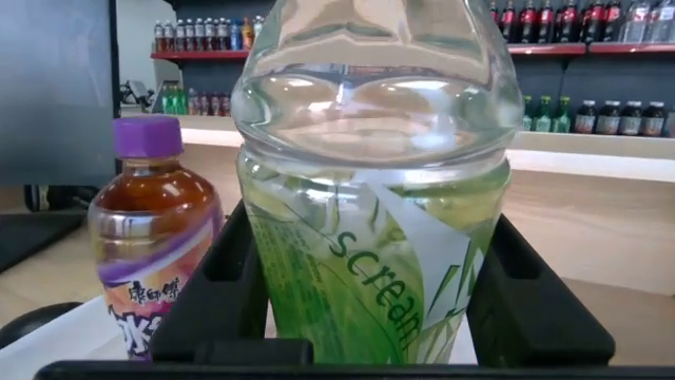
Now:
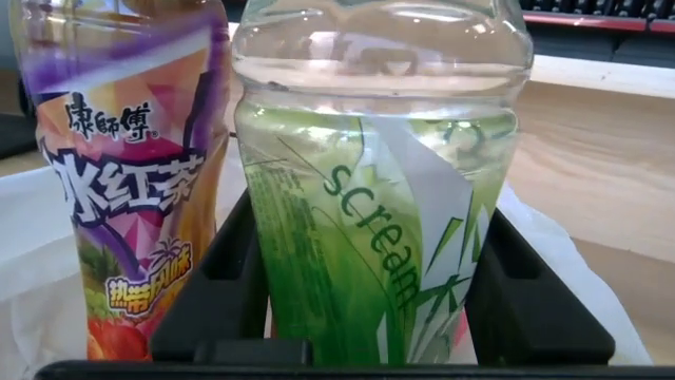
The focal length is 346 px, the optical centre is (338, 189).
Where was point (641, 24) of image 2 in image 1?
[581, 49]
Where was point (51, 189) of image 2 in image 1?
[97, 311]
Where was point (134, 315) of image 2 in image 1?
out of view
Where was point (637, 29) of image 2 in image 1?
[578, 52]
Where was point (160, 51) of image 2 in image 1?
[187, 242]
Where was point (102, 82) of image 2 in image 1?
[154, 269]
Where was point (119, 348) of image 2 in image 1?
out of view
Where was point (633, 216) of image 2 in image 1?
[570, 249]
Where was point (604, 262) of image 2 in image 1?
hidden
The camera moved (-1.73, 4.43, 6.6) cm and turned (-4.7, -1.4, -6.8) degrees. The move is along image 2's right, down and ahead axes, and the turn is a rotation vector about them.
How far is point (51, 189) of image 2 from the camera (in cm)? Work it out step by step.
Match in image 1: (97, 311)
Lens distortion: small
Without the rotation = (97, 311) rotated by (4.7, 1.4, 6.8) degrees = (104, 251)
Shift in y = 251 − 189 = 62 px
Pixels from centre = 251 − 189 = 62 px
Depth = (focal length × move down − pixels from centre × move ahead) / shift = (346 × 4.43 − 62 × 6.6) / 62 = (1532.78 − 409.2) / 62 = 1123.58 / 62 = 18.1 cm
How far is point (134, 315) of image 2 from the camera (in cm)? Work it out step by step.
Match in image 1: out of view, so can't triangulate
Estimated depth ≈ 13.6 cm
